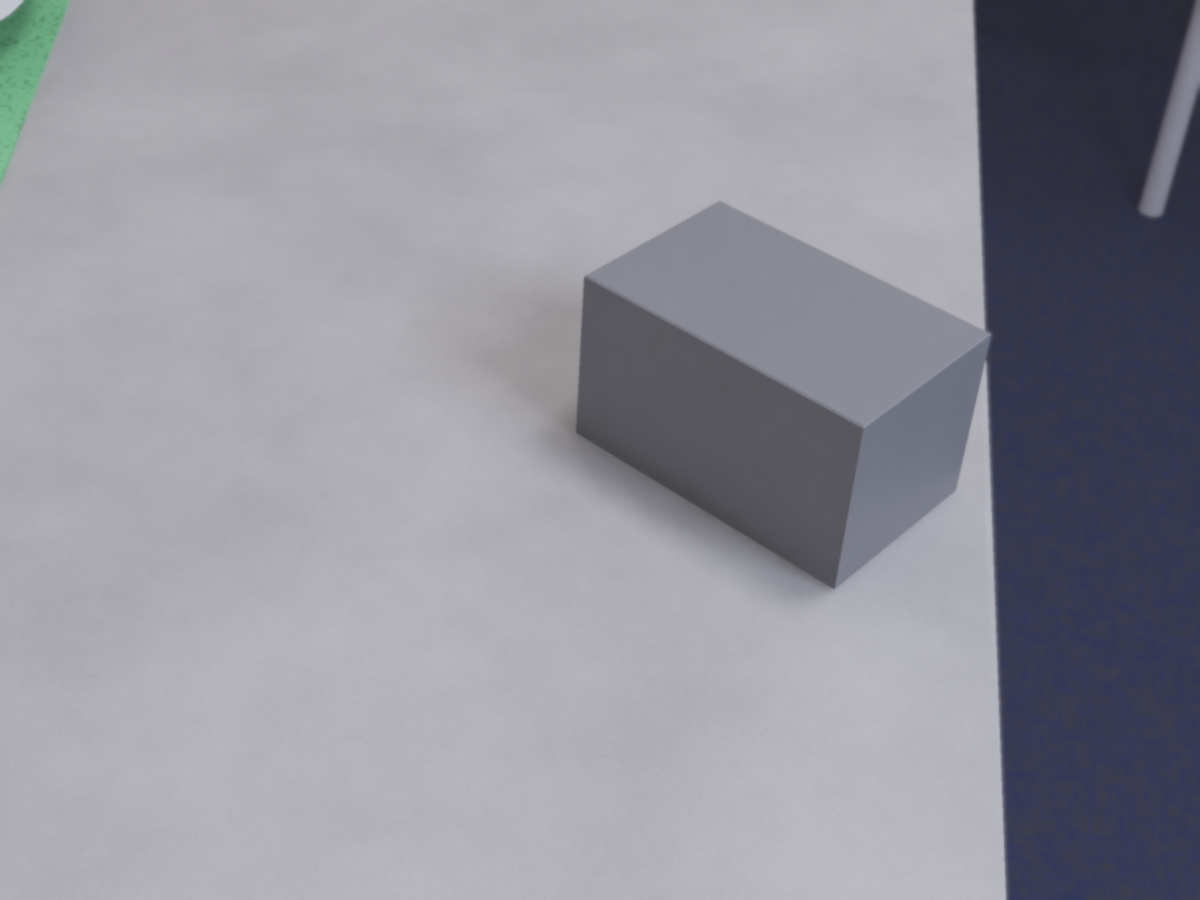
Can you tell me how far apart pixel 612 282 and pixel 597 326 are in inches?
0.52

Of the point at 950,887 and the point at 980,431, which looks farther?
the point at 980,431

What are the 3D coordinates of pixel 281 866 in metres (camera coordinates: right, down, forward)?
(-0.064, 0.083, 0.356)

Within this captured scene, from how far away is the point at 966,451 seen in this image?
47.1 centimetres

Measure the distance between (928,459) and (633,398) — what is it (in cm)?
7.4

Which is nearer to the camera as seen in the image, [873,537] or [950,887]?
[950,887]

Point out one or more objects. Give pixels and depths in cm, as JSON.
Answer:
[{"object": "block", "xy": [777, 387], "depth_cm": 40.9}]

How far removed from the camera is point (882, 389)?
407 mm

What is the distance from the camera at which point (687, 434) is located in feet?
1.437

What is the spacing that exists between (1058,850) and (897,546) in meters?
1.020

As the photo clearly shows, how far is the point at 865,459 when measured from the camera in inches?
15.92

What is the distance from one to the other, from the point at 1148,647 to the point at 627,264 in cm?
123.2

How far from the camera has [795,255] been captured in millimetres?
450

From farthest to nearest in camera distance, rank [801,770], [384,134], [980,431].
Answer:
1. [384,134]
2. [980,431]
3. [801,770]

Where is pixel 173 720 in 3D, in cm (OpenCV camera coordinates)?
(-9.2, 5.8, 38.4)

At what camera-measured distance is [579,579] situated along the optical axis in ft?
1.395

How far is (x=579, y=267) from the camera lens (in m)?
0.532

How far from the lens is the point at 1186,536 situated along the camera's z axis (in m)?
1.678
